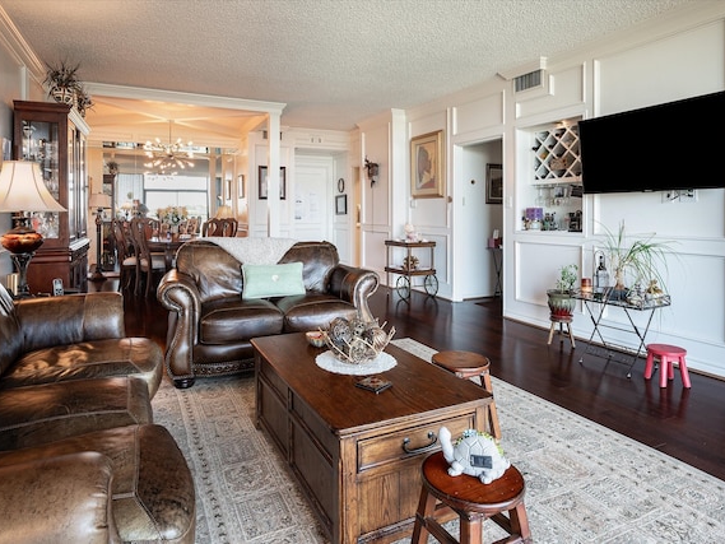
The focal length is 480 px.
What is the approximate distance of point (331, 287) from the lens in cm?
409

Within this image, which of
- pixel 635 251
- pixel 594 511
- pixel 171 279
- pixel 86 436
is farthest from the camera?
pixel 635 251

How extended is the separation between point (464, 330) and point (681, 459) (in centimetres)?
262

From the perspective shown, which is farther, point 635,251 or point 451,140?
point 451,140

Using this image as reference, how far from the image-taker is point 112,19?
3.88 metres

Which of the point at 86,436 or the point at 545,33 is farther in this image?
the point at 545,33

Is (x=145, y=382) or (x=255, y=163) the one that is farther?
(x=255, y=163)

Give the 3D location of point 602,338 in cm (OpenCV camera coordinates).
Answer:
(215, 60, 438)

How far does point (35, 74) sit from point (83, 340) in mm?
4042

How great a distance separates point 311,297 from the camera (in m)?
3.78

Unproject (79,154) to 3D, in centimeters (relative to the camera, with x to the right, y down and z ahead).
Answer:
(-310, -129, 520)

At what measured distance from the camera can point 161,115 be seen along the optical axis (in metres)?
7.75

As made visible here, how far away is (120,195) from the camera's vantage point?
1020 cm

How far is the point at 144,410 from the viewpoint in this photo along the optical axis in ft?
5.60

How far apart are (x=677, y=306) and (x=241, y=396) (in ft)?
11.2

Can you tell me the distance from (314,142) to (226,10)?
16.5 feet

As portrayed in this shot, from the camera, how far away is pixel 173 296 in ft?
10.2

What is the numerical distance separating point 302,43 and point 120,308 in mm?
3048

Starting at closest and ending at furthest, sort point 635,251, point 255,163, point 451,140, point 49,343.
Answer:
point 49,343 → point 635,251 → point 451,140 → point 255,163

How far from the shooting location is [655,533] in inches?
68.7

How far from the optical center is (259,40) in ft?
14.2

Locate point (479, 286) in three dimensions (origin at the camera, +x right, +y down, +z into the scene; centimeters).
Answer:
(164, 20, 681)

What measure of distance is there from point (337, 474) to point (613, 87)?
13.7 ft
